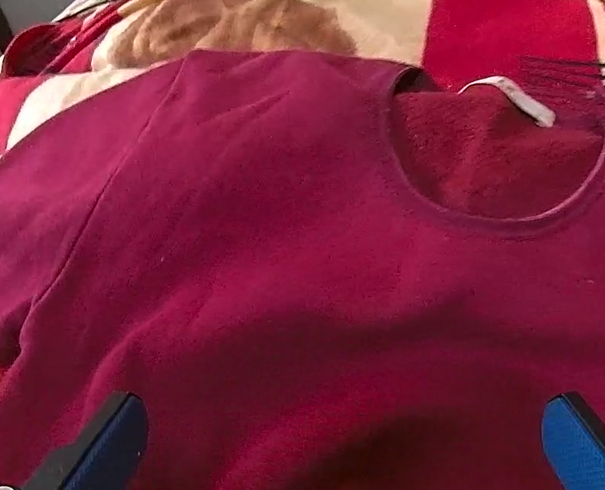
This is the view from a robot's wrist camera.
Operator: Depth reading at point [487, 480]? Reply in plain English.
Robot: Roughly 4.9 in from the viewpoint.
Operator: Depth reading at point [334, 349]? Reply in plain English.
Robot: Roughly 6.2 in from the viewpoint.
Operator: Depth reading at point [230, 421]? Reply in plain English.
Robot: Roughly 6.1 in from the viewpoint.
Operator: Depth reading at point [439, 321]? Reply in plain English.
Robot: Roughly 5.8 in from the viewpoint.
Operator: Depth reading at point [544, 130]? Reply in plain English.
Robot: Roughly 6.9 in from the viewpoint.
